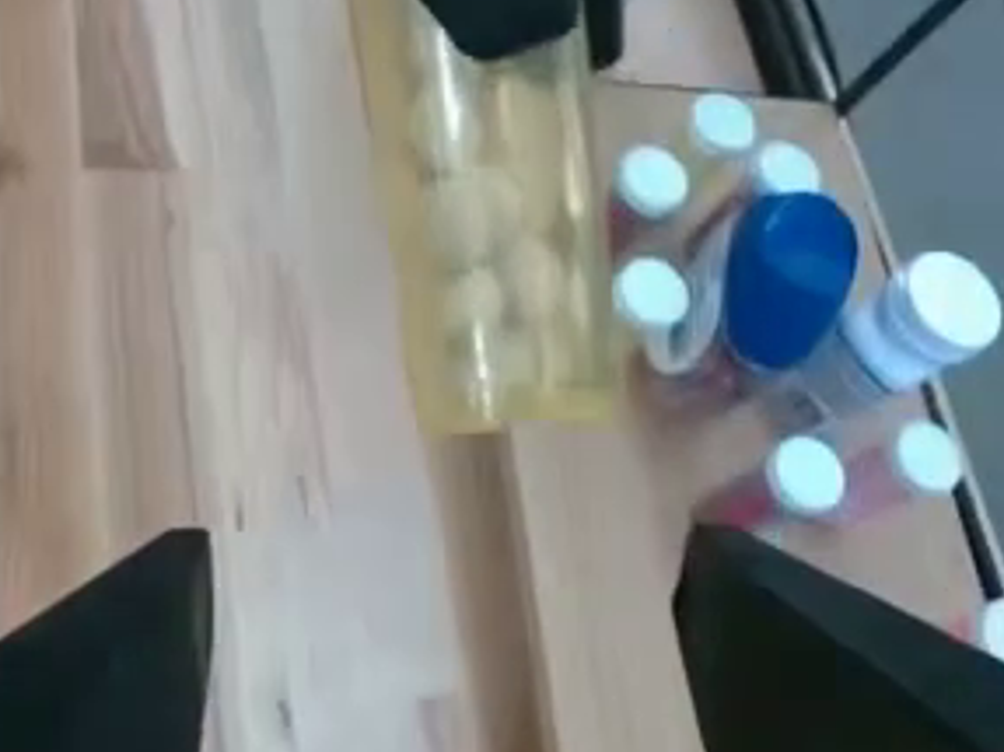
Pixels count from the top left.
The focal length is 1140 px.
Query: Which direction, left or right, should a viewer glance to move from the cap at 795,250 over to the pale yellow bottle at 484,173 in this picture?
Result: Left
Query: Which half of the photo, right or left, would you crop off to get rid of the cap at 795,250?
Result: Right
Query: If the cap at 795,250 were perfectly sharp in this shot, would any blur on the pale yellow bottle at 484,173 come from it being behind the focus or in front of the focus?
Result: In front of the focus
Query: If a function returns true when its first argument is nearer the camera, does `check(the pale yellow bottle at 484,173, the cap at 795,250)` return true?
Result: Yes
